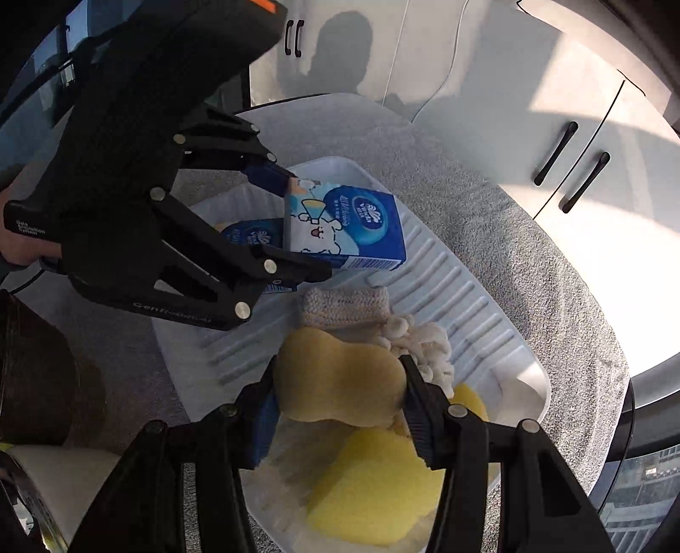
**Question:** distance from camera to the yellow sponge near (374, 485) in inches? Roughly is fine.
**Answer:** approx. 3 inches

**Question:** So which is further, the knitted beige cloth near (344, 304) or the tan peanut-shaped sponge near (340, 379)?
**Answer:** the knitted beige cloth

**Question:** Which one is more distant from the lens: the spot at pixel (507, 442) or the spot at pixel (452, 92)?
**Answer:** the spot at pixel (452, 92)

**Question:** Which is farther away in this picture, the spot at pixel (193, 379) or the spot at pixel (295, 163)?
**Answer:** the spot at pixel (295, 163)

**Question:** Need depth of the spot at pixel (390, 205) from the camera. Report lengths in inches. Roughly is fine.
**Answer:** approx. 6 inches

